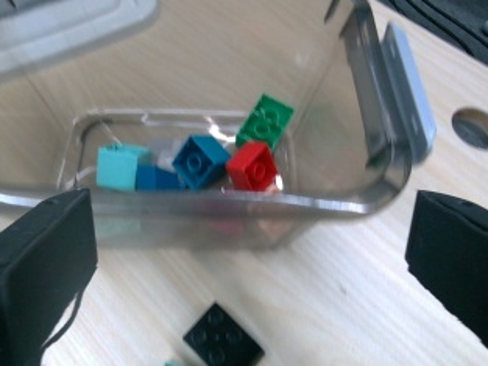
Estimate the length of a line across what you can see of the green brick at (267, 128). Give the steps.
Physical span: about 3.3 cm
Endpoints: (246, 117), (281, 135)
Span in pixels = sqrt((281 - 246)^2 + (135 - 117)^2) = 39 px
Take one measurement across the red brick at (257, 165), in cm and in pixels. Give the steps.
Physical span: about 3.9 cm
Endpoints: (226, 165), (275, 165)
Span in pixels = 275 - 226 = 49 px
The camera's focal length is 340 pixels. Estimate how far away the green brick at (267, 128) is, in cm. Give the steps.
Depth = focal length * physical span / span in pixels = 340 * 3.3 / 39 = 28.8 cm
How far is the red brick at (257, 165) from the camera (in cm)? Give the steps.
Depth = focal length * physical span / span in pixels = 340 * 3.9 / 49 = 27.1 cm
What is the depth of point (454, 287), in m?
0.077
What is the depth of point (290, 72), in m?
0.269
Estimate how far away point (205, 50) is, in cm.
27.9
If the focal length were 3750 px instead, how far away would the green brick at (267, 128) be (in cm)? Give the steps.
Depth = focal length * physical span / span in pixels = 3750 * 3.3 / 39 = 317.3 cm
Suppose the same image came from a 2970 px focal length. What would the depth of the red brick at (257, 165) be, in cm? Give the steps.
Depth = focal length * physical span / span in pixels = 2970 * 3.9 / 49 = 236.4 cm
